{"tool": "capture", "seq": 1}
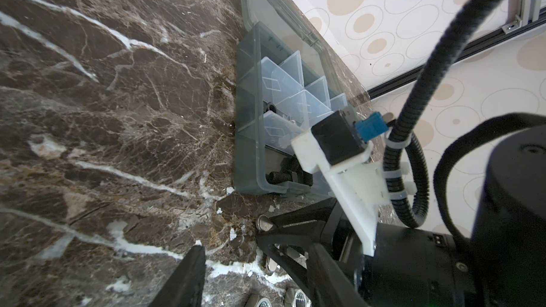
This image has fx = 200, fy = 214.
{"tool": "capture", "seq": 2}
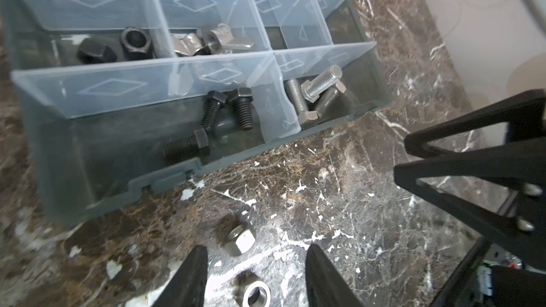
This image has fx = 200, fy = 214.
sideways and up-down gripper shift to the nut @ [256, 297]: 2 mm to the right, 93 mm down
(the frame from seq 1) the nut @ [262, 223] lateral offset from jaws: 10 mm to the right
